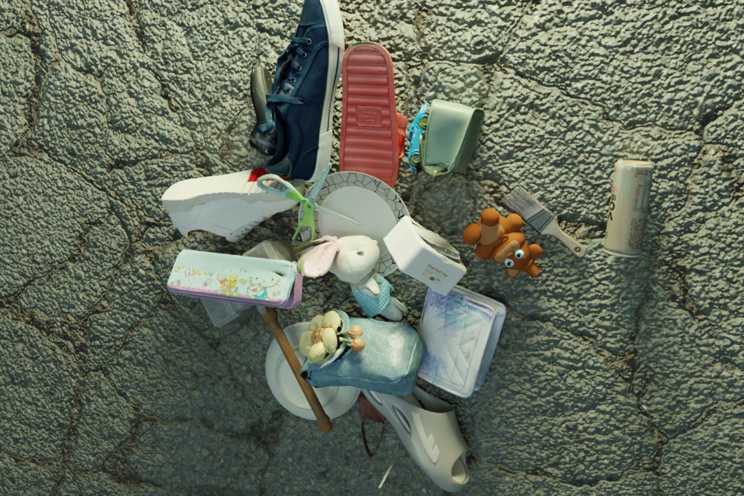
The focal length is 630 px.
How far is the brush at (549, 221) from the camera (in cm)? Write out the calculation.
Edges: (509, 193), (585, 255)
Physical span across the line of sight ~ 14.9 cm
Span in pixels = sqrt((585 - 509)**2 + (255 - 193)**2) = 98 px
Depth = focal length * physical span / span in pixels = 630 * 14.9 / 98 = 95.8 cm
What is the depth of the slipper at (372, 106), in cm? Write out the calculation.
Edges: (375, 43), (370, 174)
Physical span across the line of sight ~ 20.3 cm
Span in pixels = sqrt((375 - 370)**2 + (174 - 43)**2) = 131 px
Depth = focal length * physical span / span in pixels = 630 * 20.3 / 131 = 97.6 cm
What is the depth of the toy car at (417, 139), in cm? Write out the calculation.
Edges: (424, 103), (414, 171)
Physical span across the line of sight ~ 10.6 cm
Span in pixels = sqrt((424 - 414)**2 + (171 - 103)**2) = 69 px
Depth = focal length * physical span / span in pixels = 630 * 10.6 / 69 = 96.8 cm
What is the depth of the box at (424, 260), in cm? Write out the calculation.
Edges: (388, 233), (461, 278)
Physical span across the line of sight ~ 13.0 cm
Span in pixels = sqrt((461 - 388)**2 + (278 - 233)**2) = 86 px
Depth = focal length * physical span / span in pixels = 630 * 13.0 / 86 = 95.2 cm
